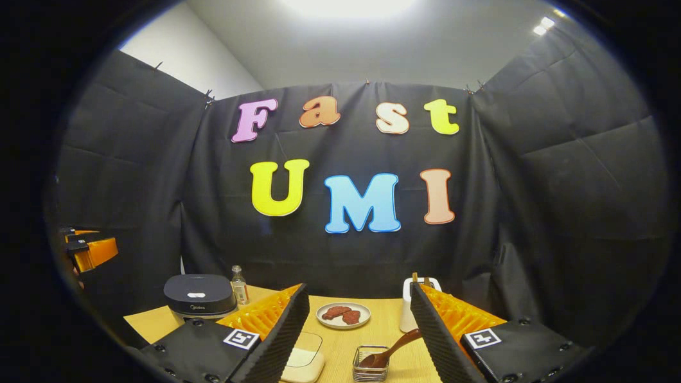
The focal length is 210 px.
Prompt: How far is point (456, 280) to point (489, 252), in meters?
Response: 0.251 m

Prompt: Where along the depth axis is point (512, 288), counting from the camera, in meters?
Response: 0.592 m

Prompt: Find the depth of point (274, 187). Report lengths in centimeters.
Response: 104.5 cm

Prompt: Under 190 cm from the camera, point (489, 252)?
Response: yes

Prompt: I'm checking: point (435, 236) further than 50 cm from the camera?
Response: yes

